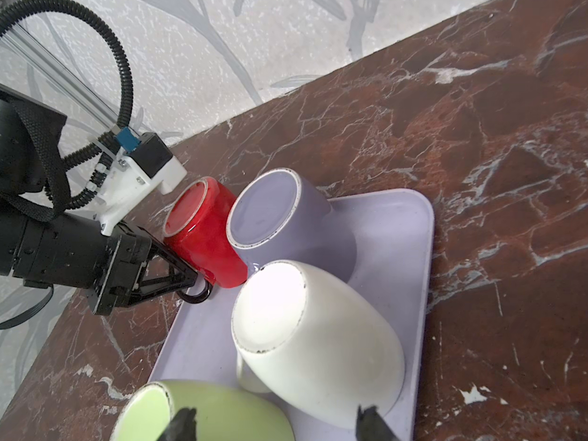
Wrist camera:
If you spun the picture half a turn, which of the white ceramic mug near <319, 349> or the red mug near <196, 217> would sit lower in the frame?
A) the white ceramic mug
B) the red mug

B)

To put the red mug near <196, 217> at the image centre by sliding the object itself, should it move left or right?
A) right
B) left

A)

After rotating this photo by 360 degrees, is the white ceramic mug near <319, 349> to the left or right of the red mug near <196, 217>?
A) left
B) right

B)

